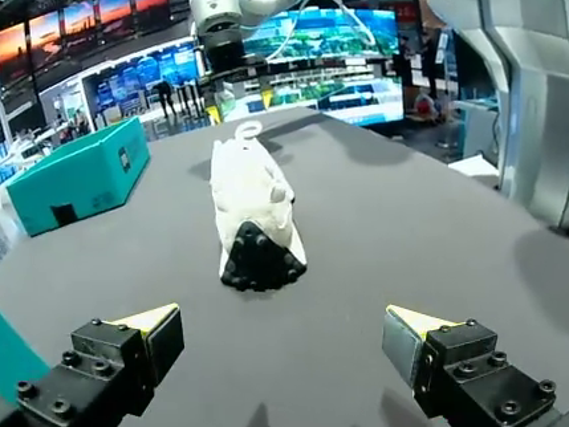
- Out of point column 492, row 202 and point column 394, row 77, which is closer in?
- Point column 492, row 202.
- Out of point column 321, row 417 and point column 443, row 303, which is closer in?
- Point column 321, row 417.
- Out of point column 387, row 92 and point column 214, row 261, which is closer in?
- Point column 214, row 261.
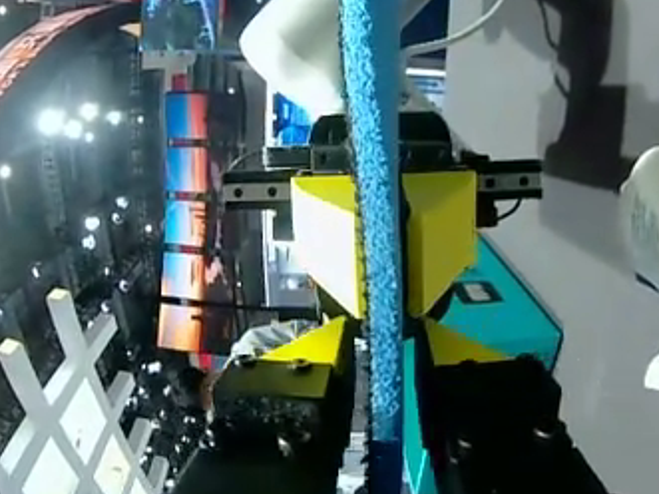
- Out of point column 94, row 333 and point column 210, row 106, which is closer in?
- Point column 94, row 333.
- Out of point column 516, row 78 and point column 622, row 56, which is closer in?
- Point column 622, row 56.
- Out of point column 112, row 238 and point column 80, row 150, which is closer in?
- Point column 80, row 150.
